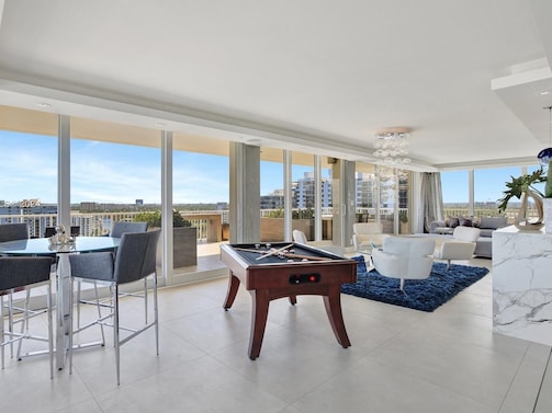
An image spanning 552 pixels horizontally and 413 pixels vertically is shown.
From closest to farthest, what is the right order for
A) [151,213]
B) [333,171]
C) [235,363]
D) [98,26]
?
[98,26] → [235,363] → [151,213] → [333,171]

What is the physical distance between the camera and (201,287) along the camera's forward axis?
4.84 m

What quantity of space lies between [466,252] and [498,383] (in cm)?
391

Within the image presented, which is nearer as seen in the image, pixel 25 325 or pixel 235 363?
pixel 235 363

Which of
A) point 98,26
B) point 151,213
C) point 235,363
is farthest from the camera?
point 151,213

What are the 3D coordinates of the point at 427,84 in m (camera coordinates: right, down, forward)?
(1.61, -1.31, 3.60)

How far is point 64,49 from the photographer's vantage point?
2471 millimetres

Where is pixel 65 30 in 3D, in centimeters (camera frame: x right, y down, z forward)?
(-151, -126, 218)

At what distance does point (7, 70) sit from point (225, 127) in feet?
8.36

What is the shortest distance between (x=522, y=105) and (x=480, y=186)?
8.45 metres

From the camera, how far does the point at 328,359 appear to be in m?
2.65

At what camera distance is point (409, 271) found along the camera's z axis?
4.36 metres

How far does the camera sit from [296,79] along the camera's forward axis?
3.33 m

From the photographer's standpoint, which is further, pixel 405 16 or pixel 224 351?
pixel 224 351

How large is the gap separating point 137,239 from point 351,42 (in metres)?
2.27

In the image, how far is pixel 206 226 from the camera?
557 cm

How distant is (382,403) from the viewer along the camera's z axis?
2100 millimetres

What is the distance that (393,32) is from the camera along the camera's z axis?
2425 mm

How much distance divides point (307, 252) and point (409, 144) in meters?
4.69

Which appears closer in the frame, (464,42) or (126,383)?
(126,383)

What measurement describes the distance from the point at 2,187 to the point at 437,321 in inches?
199

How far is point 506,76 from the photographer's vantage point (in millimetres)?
3261

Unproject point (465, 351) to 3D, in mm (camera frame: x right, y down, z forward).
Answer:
(1608, 1239, 2897)
